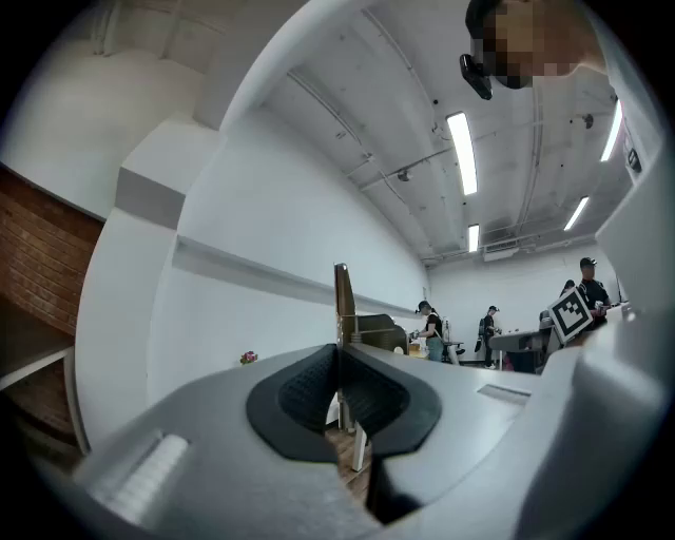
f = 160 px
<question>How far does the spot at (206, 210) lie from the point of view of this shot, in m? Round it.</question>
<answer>0.76</answer>
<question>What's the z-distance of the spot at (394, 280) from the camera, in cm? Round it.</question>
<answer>264</answer>
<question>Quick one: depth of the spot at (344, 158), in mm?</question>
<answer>1854</answer>
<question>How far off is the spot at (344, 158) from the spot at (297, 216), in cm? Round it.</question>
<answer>122</answer>
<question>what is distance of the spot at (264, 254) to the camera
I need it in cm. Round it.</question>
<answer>101</answer>
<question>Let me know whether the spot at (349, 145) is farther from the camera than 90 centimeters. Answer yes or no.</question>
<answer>Yes.</answer>
